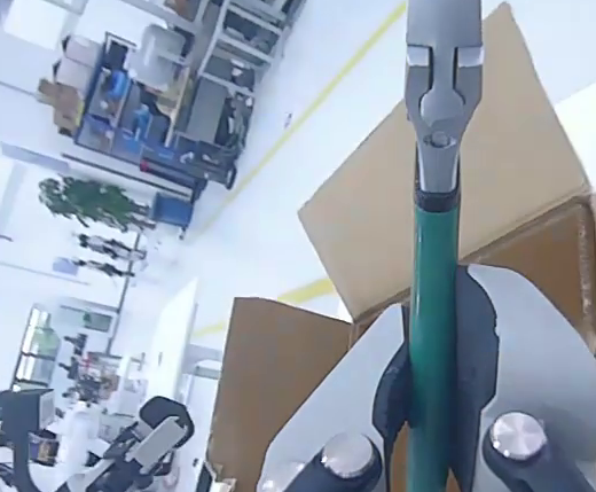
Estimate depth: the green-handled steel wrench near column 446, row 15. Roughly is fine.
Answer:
0.1 m
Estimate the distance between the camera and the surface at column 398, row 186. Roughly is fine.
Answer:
0.4 m
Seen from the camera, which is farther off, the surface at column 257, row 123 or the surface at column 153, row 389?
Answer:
the surface at column 257, row 123
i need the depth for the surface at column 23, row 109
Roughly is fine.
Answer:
5.5 m
